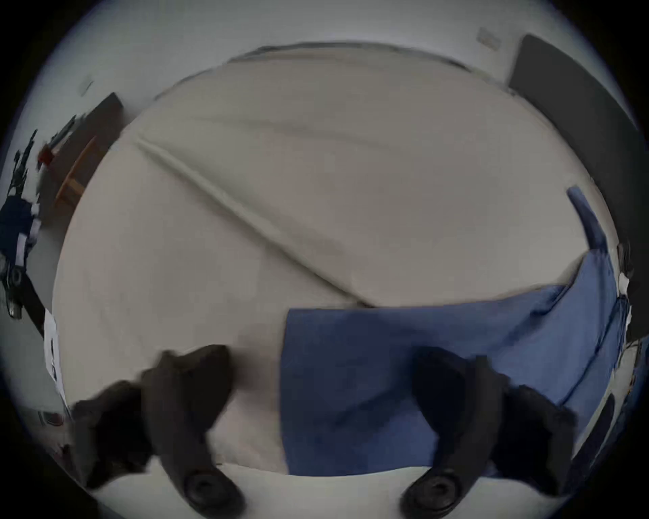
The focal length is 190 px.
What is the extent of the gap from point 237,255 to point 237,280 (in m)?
0.02

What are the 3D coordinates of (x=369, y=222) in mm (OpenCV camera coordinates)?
(26, -22, 111)

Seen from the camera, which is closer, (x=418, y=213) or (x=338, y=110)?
(x=418, y=213)

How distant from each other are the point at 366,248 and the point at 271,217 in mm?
63

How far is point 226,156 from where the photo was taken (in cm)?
15.3

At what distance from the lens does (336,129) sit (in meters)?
0.15

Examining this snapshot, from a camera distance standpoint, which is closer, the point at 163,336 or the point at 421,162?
the point at 163,336

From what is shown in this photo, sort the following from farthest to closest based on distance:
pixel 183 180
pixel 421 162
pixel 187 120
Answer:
pixel 187 120 → pixel 183 180 → pixel 421 162

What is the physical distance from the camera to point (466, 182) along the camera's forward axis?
11.6 cm

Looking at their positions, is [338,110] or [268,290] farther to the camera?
[338,110]

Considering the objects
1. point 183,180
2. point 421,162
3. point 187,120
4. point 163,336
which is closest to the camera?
point 163,336

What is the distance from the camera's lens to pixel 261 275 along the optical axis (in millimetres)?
106

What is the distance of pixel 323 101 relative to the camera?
0.577ft

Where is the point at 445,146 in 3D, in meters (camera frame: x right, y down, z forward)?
(0.110, -0.104, 0.133)

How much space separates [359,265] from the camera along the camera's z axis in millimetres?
103

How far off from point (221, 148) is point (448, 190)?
0.21m

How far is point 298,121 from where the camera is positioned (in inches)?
6.37

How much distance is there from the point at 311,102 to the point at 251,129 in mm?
78

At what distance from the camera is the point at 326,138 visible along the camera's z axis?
145 mm

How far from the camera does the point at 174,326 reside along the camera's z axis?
10.2cm

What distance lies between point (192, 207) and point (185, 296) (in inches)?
2.99

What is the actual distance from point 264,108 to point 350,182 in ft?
0.58

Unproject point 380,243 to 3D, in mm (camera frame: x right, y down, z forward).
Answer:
(31, -10, 106)
